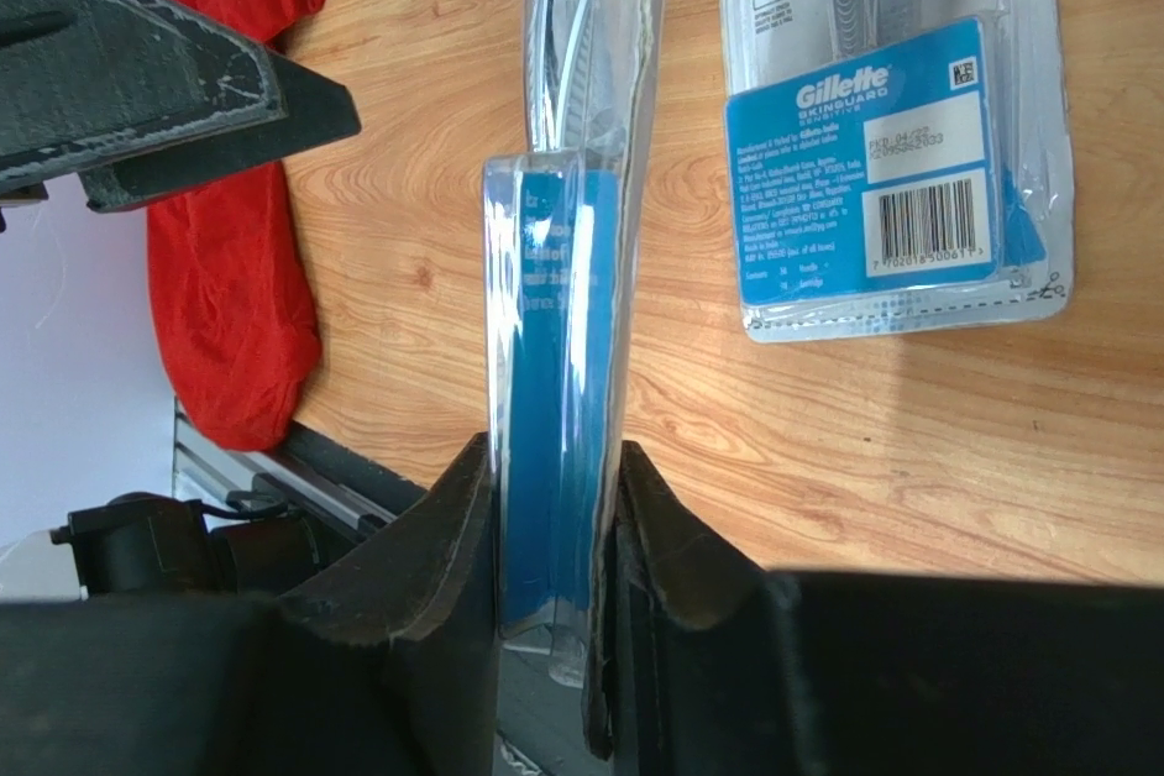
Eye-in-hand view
Question: Compared with panning right, does panning the camera left carry more or less chance of the barcode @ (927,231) blocking the middle of the view?
Answer: Less

Question: Sweeping sideways from the photo's centre, which direction gets you to the barcode before you hit the edge, left or right?
Answer: Right

